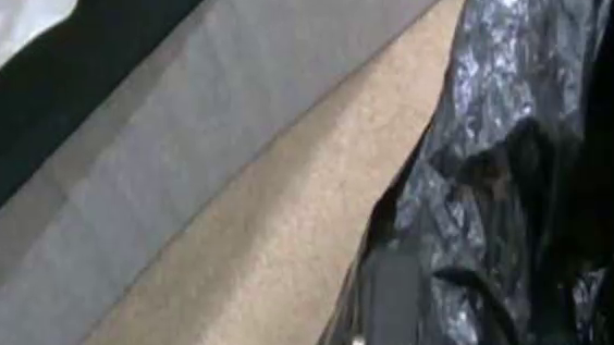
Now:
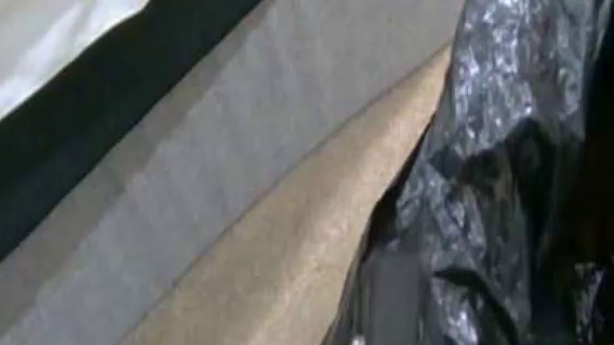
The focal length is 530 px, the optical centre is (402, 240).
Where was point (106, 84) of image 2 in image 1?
[38, 93]
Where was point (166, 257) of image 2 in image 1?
[116, 263]
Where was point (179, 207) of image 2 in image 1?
[126, 213]
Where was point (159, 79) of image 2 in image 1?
[95, 86]
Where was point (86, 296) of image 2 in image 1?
[34, 306]
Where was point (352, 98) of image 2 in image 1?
[299, 96]
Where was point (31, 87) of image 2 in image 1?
out of view
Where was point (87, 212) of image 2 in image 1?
[30, 222]
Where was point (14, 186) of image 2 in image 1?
out of view
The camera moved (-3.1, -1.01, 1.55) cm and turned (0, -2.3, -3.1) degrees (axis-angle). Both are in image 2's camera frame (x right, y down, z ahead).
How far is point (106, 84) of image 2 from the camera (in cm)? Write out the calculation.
In image 1: (38, 93)
Lens distortion: small, but non-square pixels can throw off triangulation
Depth ≈ 35.0 cm
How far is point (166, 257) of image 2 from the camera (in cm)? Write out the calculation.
In image 1: (116, 263)
Lens distortion: small
Without the rotation = (116, 263) rotated by (0, 2.3, 3.1) degrees = (142, 248)
Shift in x = 142 − 166 = -24 px
Pixels from centre = 142 − 402 = -260 px
Depth = (focal length × move right − pixels from centre × move ahead) ÷ shift = (530 × (-3.1) − (-260) × 1.55) ÷ (-24) = (-1643 − (-403)) ÷ (-24) = -1240 ÷ (-24) = 51.7 cm
